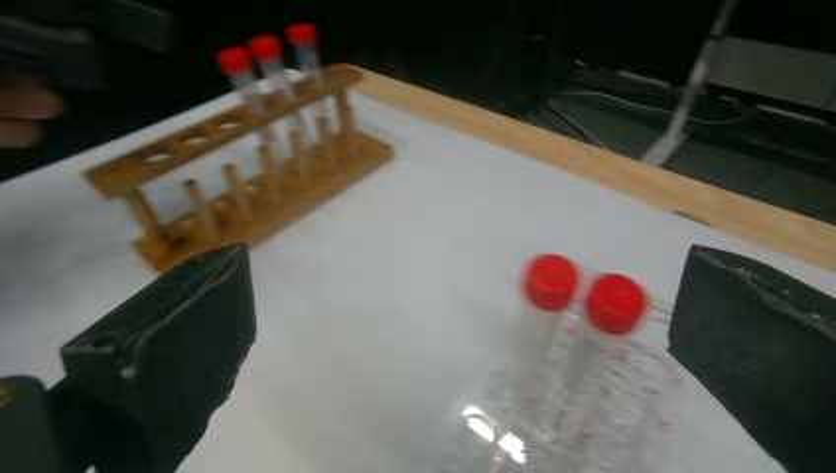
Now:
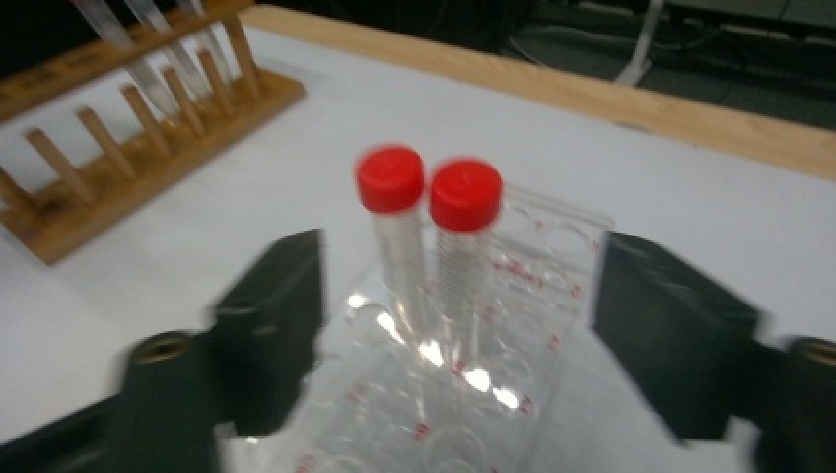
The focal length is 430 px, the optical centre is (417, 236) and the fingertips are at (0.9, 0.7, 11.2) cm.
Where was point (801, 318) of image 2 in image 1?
out of view
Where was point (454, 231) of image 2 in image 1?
[607, 333]
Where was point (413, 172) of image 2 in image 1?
[570, 280]
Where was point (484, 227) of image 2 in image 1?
[630, 332]
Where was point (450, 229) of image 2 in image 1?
[604, 331]
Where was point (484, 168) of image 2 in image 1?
[632, 284]
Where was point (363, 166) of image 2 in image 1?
[532, 271]
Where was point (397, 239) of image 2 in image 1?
[544, 328]
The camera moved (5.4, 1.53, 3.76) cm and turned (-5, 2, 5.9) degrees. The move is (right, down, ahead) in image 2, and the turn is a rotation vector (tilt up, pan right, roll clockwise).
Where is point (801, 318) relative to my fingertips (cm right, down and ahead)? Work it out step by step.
In image 1: out of view, so can't triangulate
Depth ≈ 21.9 cm
Right of the camera ≈ 19.8 cm
Down from the camera ≈ 4.2 cm
From the fingertips = (right, down, depth) - fingertips = (19.8, 4.2, 21.9) - (0.9, 0.7, 11.2) = (18.9, 3.5, 10.7) cm
Would closing now pinch that exact spot? no
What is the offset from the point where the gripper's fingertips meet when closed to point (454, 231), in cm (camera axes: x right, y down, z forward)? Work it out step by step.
In image 1: (607, 333)
Lens distortion: small
With the camera's turn undone = (607, 333) rotated by (5, -2, -5.9) degrees = (594, 275)
Shift in x = 594 - 454 = 140 px
Pixels from centre = 594 - 417 = 177 px
Depth = (focal length * move right - pixels from centre * move ahead) / shift = (430 * 5.4 - 177 * 3.76) / 140 = (2322 - 665.52) / 140 = 1656.48 / 140 = 11.8 cm
Right of the camera = (x - centre x) * depth / focal length = (454 - 417) * 11.8 / 430 = 1.0 cm
Down from the camera = (y - centre y) * depth / focal length = (231 - 236) * 11.8 / 430 = -0.1 cm
From the fingertips = (right, down, depth) - fingertips = (1.0, -0.1, 11.8) - (0.9, 0.7, 11.2) = (0.1, -0.8, 0.6) cm
Would closing now pinch that exact spot? maybe
